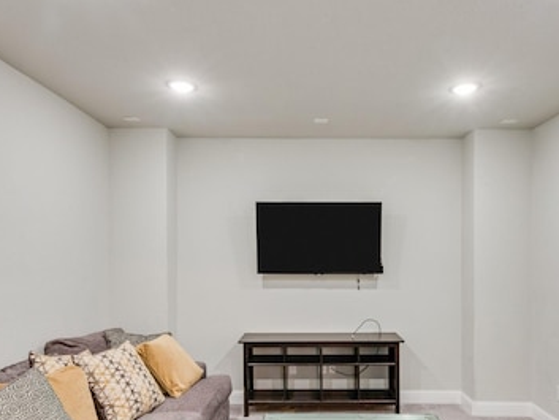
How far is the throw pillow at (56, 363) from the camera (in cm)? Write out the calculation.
Endpoints: (28, 357), (90, 354)
Real size ≈ 34.3 cm
Size in pixels = √((90 − 28)² + (357 − 354)²) = 62 px
Focal length ≈ 430 px
Depth = focal length × real size / size in pixels = 430 × 34.3 / 62 = 237.9 cm
